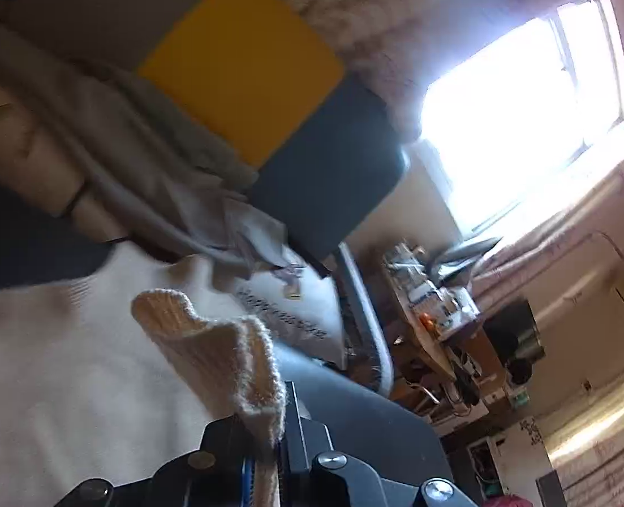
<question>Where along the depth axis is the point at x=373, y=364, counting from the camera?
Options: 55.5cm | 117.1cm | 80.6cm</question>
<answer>80.6cm</answer>
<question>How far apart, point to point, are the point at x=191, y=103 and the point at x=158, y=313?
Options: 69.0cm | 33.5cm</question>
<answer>69.0cm</answer>
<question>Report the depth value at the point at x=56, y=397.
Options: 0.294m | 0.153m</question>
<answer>0.153m</answer>
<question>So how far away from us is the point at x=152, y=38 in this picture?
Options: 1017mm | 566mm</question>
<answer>566mm</answer>
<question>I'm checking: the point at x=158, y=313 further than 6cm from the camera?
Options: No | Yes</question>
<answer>Yes</answer>
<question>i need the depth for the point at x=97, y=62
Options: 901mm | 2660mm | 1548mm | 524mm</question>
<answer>524mm</answer>
